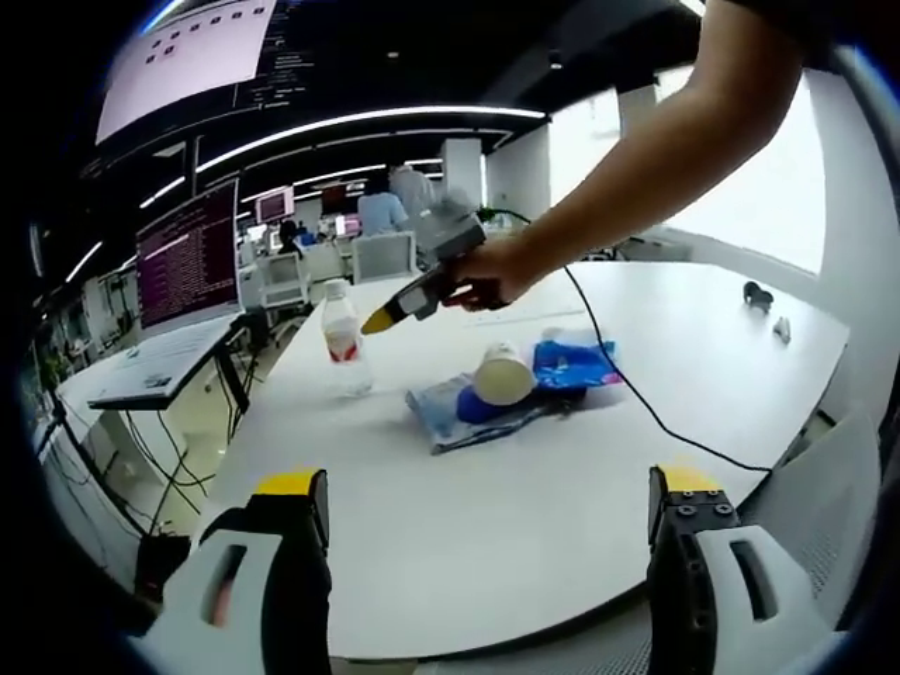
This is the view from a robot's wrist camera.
[request] Across, is the cup at x=504, y=376 bigger than 20 centimeters?
[reply] no
[request] Between the pale blue-grey bag at x=452, y=419 and the desk at x=561, y=492, how far is it, in centimetres?
[reply] 16 centimeters
[request] At what distance from the camera does the cup at x=504, y=376 appear, in centimetres?
[reply] 37 centimeters
